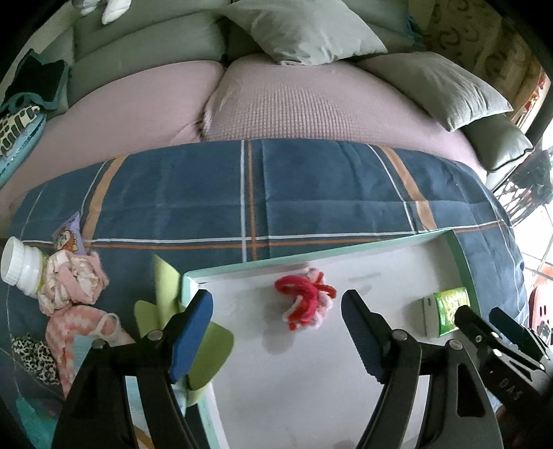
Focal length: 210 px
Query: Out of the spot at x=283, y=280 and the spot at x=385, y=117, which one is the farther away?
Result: It would be the spot at x=385, y=117.
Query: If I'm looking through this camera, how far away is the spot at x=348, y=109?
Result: It's roughly 33.8 centimeters from the lens.
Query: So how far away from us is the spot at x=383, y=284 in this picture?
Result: The depth is 18.8 centimeters.
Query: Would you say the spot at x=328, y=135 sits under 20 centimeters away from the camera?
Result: no
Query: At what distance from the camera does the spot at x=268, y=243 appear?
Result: It's roughly 20.1 centimeters from the lens.
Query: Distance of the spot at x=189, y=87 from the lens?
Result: Somewhere near 40.2 centimeters.
